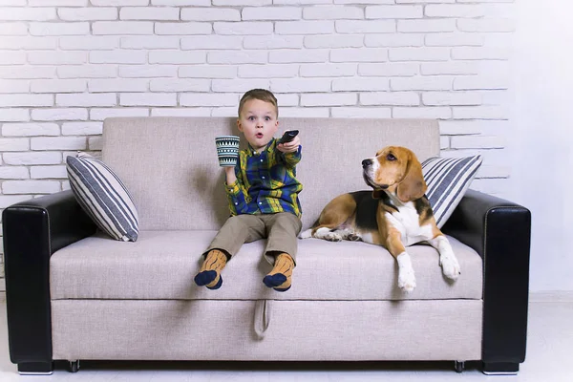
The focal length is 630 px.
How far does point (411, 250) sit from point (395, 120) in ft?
3.03

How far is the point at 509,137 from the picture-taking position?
357 centimetres

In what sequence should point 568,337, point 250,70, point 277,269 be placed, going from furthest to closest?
point 250,70
point 568,337
point 277,269

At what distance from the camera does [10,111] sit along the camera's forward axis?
11.6 ft

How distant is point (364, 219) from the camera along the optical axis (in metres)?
2.81

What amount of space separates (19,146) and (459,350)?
2.59m

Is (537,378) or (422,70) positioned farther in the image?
(422,70)

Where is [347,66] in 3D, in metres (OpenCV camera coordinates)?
(0.34, -0.70, 3.51)

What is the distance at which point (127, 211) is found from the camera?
272 centimetres

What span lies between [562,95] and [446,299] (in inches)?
69.7

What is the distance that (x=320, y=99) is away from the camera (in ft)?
11.6

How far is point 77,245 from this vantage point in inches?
101

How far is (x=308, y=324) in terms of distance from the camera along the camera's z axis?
7.89 feet

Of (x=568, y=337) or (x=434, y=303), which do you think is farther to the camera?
(x=568, y=337)

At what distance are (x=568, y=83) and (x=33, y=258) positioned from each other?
2.93 metres

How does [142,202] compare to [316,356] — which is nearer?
[316,356]

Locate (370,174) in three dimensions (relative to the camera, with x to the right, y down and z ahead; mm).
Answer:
(337, -67, 2539)

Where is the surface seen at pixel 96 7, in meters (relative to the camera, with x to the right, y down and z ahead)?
(-1.05, -1.02, 3.47)

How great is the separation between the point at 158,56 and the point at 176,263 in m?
1.54

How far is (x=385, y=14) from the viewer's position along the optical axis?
137 inches

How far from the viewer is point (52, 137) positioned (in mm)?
3543

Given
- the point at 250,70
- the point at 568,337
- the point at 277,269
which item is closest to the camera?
the point at 277,269

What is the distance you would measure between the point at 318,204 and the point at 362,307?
2.54ft
